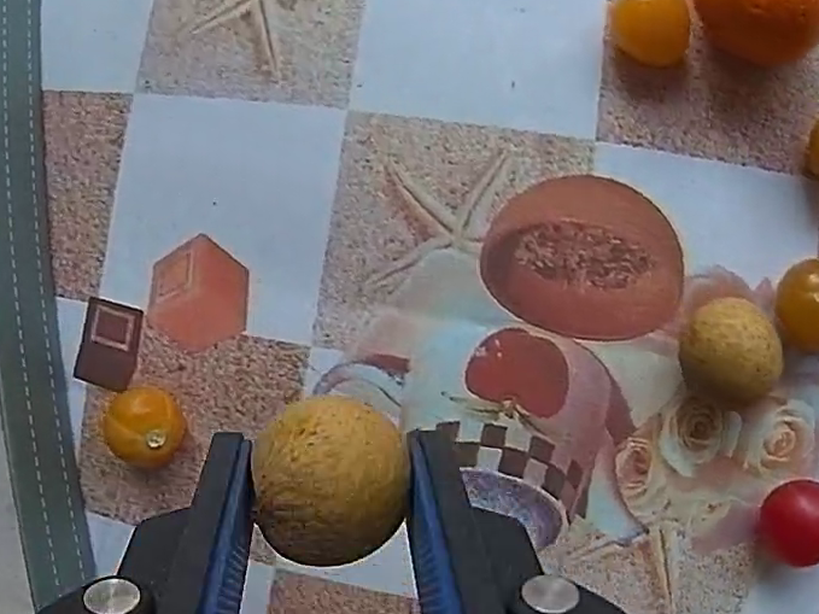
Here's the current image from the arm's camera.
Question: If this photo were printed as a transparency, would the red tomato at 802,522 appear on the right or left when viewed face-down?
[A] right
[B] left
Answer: [B]

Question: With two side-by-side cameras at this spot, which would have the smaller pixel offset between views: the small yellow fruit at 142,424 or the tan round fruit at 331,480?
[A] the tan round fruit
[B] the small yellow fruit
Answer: [B]

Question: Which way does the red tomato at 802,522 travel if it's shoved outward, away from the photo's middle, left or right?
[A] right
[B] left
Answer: [A]

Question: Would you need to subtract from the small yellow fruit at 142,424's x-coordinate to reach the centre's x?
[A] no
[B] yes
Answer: [A]

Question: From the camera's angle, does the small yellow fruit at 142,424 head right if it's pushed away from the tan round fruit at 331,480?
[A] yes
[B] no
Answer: [B]

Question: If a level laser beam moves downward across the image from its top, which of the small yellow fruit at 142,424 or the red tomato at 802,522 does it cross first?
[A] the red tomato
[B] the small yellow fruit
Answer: [B]

